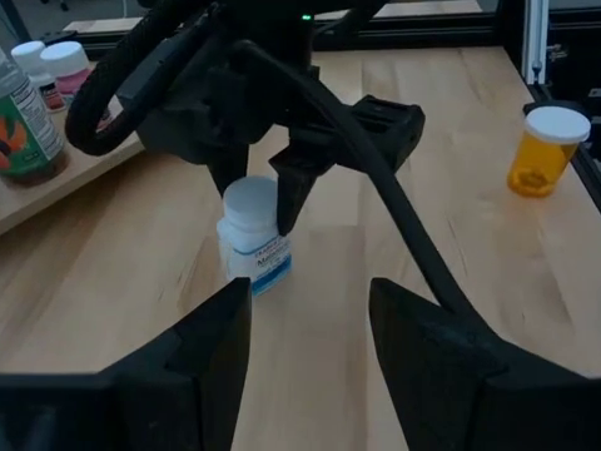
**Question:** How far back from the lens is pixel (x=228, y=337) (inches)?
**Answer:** 2.9 inches.

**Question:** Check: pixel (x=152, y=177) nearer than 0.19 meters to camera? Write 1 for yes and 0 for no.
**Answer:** 0

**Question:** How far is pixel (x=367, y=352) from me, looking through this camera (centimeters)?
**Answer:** 27.7 centimeters.

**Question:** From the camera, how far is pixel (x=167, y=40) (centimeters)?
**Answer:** 18.3 centimeters.

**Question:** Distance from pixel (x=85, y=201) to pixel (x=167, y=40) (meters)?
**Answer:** 0.273 meters.

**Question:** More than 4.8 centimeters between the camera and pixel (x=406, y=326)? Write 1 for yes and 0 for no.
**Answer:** 1

